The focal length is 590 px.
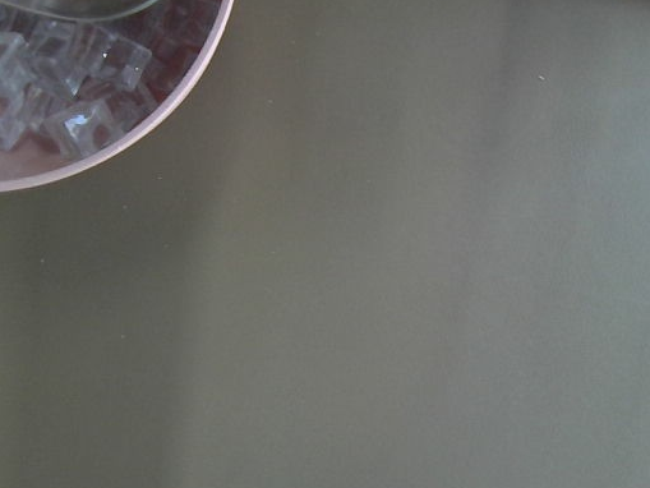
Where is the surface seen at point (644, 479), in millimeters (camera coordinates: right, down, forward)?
(189, 140, 343)

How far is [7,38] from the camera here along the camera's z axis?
0.256 metres

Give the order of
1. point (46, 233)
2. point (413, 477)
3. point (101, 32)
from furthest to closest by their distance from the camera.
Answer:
1. point (413, 477)
2. point (46, 233)
3. point (101, 32)

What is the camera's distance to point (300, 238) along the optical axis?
1.055 feet

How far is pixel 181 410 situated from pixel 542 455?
0.207 m

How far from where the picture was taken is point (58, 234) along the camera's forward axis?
31.6cm

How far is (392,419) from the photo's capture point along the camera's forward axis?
0.333 metres

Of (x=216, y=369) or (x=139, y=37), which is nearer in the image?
(x=139, y=37)

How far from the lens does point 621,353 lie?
0.335 m

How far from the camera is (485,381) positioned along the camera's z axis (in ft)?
1.094

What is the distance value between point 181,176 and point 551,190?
20.2cm

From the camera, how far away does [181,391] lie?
327 mm

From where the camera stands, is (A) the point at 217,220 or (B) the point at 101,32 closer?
(B) the point at 101,32

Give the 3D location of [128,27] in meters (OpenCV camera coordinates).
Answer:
(-0.083, -0.091, 0.251)

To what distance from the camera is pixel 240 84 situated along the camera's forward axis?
1.025 feet

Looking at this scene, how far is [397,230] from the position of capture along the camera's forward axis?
323 mm

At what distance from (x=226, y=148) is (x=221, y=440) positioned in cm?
16.0

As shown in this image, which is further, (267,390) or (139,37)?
(267,390)

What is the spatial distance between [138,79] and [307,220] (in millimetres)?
111

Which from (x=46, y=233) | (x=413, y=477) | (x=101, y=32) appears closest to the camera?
(x=101, y=32)

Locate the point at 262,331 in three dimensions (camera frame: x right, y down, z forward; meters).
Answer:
(-0.034, 0.048, 0.326)

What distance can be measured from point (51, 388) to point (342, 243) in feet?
0.575

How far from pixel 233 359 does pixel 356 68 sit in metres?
0.171
